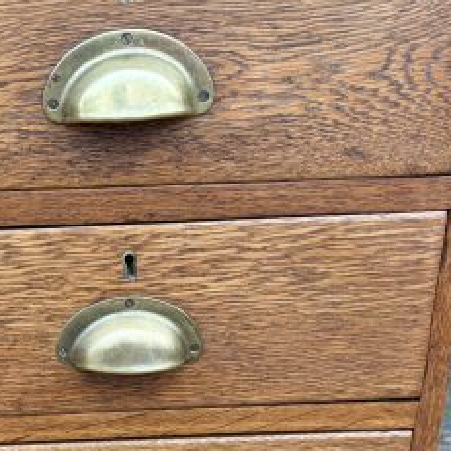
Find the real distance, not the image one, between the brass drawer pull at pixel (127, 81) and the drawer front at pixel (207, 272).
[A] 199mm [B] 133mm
B
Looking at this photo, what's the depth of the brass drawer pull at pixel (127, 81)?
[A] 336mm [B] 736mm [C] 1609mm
B
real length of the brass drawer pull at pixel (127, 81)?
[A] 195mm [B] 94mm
B
